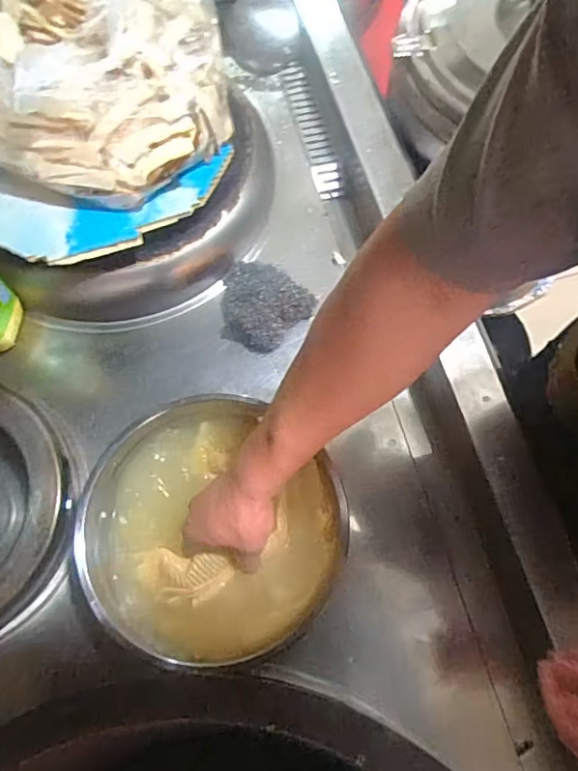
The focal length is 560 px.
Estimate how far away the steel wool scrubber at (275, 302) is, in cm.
73.4
